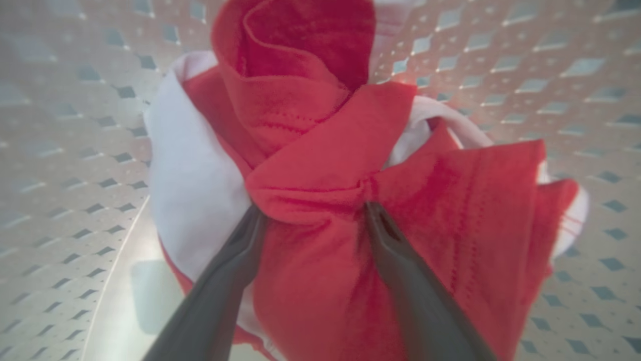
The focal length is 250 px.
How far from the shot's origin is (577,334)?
10.2 cm

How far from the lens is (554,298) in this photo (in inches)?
4.40

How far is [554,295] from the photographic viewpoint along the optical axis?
0.111m

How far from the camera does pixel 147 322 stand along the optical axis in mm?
136

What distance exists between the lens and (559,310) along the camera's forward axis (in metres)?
0.109

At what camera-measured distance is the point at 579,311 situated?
0.103m

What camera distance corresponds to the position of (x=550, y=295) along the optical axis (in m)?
0.113

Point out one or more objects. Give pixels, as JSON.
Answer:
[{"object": "clothing", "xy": [311, 166]}]
